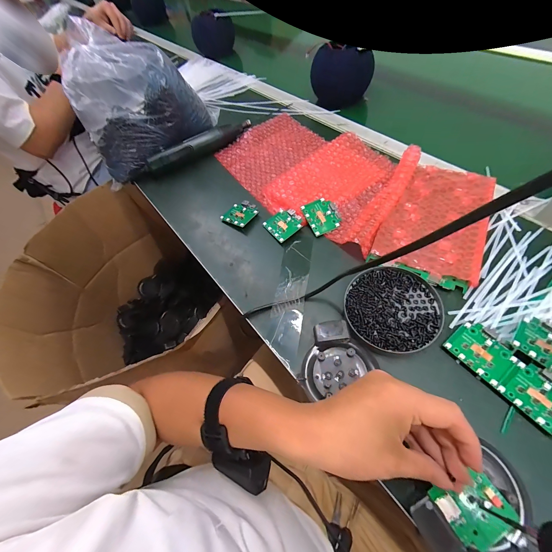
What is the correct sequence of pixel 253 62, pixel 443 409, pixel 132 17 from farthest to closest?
pixel 132 17
pixel 253 62
pixel 443 409

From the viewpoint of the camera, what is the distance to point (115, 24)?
0.73m

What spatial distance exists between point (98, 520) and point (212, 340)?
0.36 m

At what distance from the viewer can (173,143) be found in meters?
0.54

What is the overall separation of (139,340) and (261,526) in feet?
2.82

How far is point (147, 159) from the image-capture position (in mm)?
529

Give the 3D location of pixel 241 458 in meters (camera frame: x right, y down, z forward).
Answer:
(-0.037, 0.199, 0.274)

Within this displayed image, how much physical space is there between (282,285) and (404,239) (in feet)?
0.61

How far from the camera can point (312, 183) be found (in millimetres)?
434

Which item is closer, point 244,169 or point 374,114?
point 244,169

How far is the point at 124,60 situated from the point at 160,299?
0.76 metres

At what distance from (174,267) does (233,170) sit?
63.0 cm

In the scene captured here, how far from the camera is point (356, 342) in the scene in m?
0.30

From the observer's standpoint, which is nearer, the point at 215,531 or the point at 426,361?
the point at 215,531

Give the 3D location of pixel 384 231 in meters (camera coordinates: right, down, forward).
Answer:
(0.160, -0.067, 0.373)

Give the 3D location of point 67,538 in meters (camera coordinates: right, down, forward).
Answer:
(-0.135, 0.170, 0.163)

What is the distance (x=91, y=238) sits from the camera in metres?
0.78

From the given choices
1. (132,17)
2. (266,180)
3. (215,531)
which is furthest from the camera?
(132,17)

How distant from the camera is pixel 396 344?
29.1 cm

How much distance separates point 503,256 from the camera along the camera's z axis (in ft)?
1.12

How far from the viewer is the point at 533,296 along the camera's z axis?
0.31 metres

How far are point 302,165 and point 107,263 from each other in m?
0.77

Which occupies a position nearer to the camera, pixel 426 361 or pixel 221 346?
pixel 426 361
